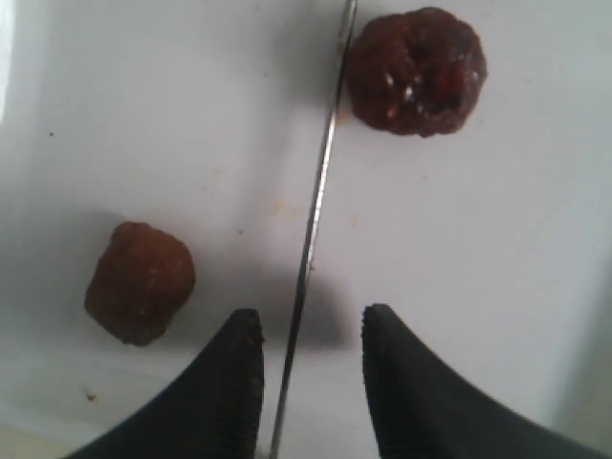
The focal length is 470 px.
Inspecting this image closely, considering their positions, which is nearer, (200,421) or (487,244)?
(200,421)

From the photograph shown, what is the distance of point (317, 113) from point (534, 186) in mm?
59

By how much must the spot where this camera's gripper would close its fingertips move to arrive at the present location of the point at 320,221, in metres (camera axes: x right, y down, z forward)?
(0.003, -0.031, 0.006)

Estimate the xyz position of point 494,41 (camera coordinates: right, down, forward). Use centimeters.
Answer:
(4.7, -4.2, 11.8)

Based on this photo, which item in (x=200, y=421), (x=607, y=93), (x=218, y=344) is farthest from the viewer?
(x=607, y=93)

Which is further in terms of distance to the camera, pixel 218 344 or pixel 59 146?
pixel 59 146

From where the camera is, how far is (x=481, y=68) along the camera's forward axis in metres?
0.102

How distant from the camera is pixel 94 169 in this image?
0.412 ft

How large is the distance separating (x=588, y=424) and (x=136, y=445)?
0.411 feet

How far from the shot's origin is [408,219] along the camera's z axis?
0.412 ft

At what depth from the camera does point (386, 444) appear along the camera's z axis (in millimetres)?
97

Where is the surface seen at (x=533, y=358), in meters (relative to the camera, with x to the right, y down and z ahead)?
(0.063, 0.041, 0.131)

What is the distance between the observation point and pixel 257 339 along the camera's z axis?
11.1 centimetres

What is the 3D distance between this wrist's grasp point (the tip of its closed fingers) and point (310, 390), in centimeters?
2.3

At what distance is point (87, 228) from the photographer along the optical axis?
12.8 centimetres

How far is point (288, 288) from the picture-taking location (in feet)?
0.426

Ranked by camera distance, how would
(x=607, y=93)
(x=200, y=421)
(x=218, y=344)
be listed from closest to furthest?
(x=200, y=421)
(x=218, y=344)
(x=607, y=93)

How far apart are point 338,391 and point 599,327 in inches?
2.88

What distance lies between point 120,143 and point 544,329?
124mm

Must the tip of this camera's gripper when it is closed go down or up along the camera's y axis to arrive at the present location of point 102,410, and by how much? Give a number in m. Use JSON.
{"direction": "down", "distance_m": 0.023}

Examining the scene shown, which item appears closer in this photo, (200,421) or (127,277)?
(200,421)

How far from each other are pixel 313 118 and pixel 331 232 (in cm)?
3.1

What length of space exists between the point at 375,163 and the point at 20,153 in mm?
93

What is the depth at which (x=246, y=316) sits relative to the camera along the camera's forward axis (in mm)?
110

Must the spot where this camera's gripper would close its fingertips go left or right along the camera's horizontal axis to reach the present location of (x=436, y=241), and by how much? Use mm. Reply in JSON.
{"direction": "right", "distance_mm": 34}

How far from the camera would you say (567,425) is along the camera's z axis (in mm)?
134

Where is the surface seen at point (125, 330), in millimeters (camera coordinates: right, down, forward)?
(-44, 30, 118)
